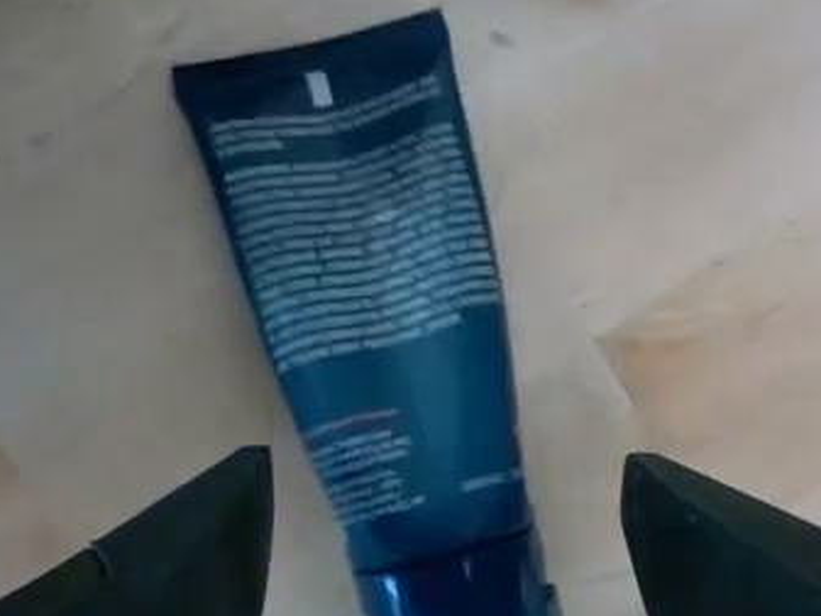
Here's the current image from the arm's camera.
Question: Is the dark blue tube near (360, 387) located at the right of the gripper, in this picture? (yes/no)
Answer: no

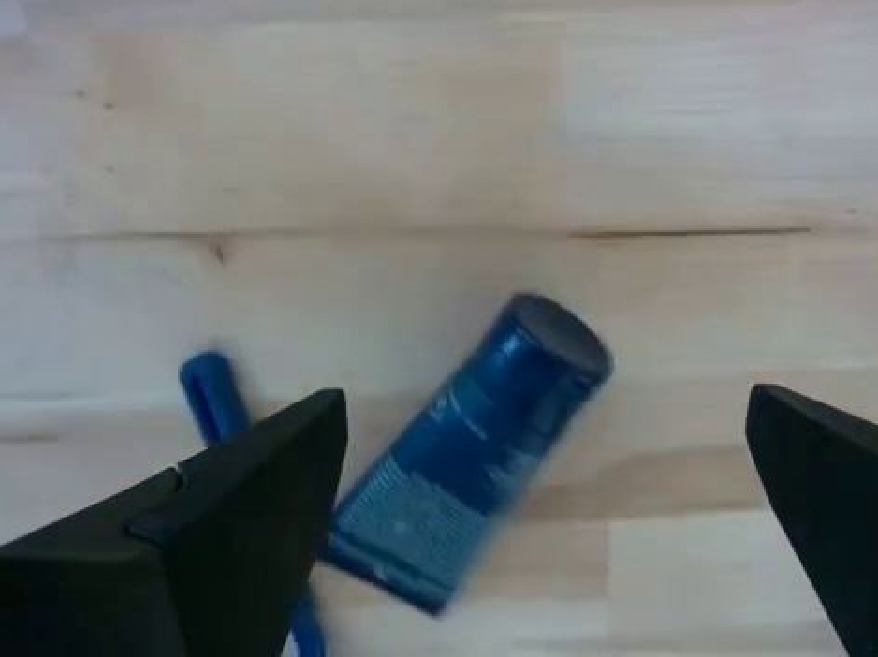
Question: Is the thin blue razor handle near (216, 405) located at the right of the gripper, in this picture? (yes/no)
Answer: no

